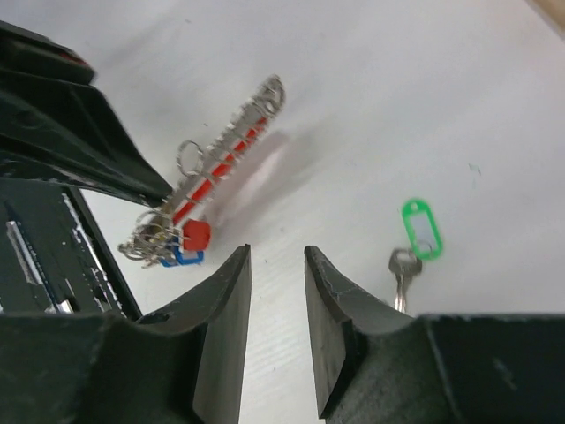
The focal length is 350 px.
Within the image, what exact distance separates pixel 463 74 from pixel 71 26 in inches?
14.51

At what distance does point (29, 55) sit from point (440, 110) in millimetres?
269

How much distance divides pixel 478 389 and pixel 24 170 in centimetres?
19.8

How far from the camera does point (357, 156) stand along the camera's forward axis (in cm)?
28.1

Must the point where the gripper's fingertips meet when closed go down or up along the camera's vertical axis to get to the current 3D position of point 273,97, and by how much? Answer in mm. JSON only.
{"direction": "up", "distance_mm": 91}

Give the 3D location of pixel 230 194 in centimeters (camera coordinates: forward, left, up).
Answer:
(30.0, 4.5, 1.6)

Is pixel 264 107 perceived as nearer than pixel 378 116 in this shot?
Yes

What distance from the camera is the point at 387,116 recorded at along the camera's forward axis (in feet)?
0.914

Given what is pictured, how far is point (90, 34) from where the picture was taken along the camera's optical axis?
1.102 feet

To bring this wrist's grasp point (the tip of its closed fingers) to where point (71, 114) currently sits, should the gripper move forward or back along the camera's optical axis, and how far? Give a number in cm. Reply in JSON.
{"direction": "forward", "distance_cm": 3.1}

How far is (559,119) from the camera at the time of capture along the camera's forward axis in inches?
10.02

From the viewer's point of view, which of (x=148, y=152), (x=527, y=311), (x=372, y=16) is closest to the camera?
(x=527, y=311)

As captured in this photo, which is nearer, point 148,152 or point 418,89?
point 418,89

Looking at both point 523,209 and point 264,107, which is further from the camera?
point 523,209

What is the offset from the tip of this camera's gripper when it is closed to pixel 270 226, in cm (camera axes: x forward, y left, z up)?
(14.3, 0.8, 0.6)

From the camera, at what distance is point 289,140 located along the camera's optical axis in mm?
293

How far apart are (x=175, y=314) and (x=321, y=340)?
3.9 cm

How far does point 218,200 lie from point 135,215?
0.269ft

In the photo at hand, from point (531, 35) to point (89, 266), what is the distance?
0.419 metres

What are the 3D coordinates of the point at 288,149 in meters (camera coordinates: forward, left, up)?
(0.293, -0.005, 0.054)

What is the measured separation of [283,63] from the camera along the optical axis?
297 millimetres

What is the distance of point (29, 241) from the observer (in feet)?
1.092

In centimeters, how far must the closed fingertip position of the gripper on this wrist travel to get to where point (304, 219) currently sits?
13.9

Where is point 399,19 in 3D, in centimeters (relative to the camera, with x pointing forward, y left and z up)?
(28.1, -9.6, 15.9)

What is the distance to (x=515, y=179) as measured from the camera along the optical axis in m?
0.258

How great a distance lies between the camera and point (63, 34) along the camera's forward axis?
0.342m

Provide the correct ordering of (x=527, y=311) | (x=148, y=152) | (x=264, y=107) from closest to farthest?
1. (x=264, y=107)
2. (x=527, y=311)
3. (x=148, y=152)
